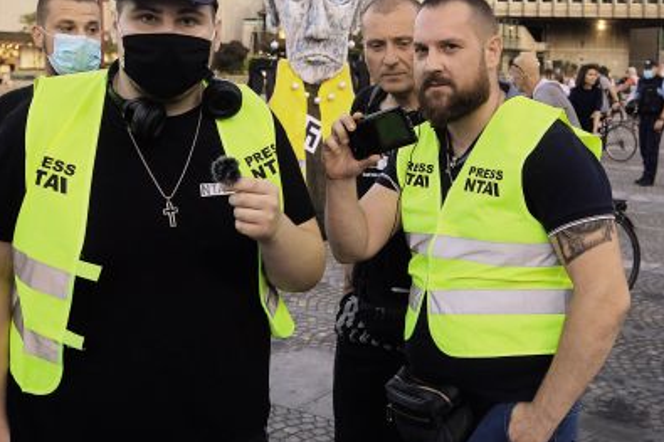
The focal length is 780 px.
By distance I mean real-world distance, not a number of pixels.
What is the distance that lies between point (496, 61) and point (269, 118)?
66 cm

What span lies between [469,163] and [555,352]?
1.74 ft

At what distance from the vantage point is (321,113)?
295 inches

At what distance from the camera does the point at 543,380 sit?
1932mm

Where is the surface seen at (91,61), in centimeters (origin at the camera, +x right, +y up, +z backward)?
(-115, 77, -386)

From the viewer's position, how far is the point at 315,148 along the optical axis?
24.2 ft

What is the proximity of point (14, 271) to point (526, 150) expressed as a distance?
1.27 m

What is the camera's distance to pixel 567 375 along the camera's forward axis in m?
1.87

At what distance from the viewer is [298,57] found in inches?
292

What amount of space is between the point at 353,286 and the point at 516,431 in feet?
3.45

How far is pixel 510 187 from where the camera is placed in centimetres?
196

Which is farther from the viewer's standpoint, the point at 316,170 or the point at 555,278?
the point at 316,170

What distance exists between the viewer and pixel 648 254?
745cm

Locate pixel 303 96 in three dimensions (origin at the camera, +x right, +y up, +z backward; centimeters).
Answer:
(-27, 119, -746)

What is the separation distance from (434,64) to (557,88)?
4.56 m

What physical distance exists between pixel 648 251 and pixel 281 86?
394 cm

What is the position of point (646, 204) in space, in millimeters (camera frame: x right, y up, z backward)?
(4161, 217, -10093)

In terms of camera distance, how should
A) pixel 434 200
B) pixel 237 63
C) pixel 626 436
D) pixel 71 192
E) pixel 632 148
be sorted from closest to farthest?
1. pixel 71 192
2. pixel 434 200
3. pixel 626 436
4. pixel 632 148
5. pixel 237 63

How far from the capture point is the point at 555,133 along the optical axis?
77.2 inches

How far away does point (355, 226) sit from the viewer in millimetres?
2262

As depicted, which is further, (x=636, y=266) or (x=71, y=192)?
(x=636, y=266)

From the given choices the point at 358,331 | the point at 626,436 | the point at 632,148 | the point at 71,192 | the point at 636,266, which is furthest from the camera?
the point at 632,148

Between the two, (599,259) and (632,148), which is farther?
(632,148)
